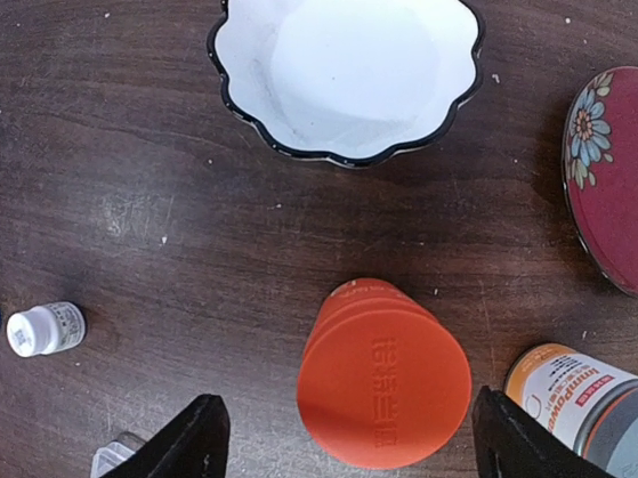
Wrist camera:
If the camera photo were rotated 180 degrees, which side of the bottle at (48,329) would the lid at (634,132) appear on: right or left?
left
Suppose someone pokes the lid so it slides right in the picture; does it go away from the centre or toward the centre of the frame?
away from the centre
After rotating the image 180 degrees, would the bottle at (48,329) be shown higher than the lid?
yes
A graduated filter darkens the photo progressively toward its bottom edge. Which of the lid or the bottle at (48,329) gets darkened more?
the bottle
